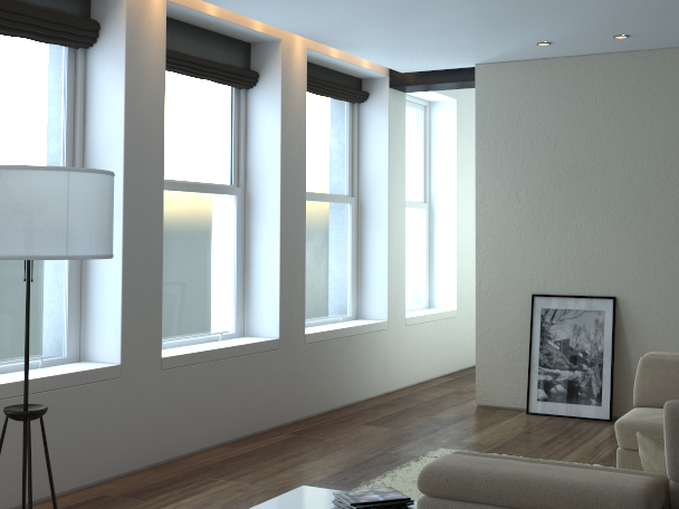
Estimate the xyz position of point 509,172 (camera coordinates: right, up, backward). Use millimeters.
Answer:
(1471, 711, -8540)

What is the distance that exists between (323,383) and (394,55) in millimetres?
2814

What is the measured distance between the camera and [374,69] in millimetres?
9107

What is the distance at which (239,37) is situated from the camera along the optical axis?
24.8 feet

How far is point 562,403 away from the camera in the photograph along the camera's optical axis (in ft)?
26.9

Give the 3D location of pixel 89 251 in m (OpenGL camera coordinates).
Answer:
(-1.01, 0.01, -4.00)

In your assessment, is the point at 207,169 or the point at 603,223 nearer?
the point at 207,169

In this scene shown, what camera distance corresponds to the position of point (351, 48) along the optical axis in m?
7.98

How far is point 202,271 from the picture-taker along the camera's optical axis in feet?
24.1

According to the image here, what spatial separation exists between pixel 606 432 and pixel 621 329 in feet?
3.12

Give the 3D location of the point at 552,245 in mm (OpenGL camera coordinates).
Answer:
(1793, 83, -8380)

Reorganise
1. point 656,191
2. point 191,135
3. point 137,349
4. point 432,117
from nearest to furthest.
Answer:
point 137,349 → point 191,135 → point 656,191 → point 432,117

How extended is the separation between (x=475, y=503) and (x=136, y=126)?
3696 millimetres

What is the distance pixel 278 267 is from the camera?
7.68 meters

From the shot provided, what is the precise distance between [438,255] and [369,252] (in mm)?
1775

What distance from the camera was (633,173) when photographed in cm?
805

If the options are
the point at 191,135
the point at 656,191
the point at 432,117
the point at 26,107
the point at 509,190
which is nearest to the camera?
the point at 26,107

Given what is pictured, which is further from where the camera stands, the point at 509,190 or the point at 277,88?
the point at 509,190

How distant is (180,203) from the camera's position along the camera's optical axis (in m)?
7.09

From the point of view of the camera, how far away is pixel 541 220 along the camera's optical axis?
8.42 meters

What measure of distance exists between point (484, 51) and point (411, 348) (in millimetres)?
3197

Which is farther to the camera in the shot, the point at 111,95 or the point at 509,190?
the point at 509,190

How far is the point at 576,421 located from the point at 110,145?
14.2ft
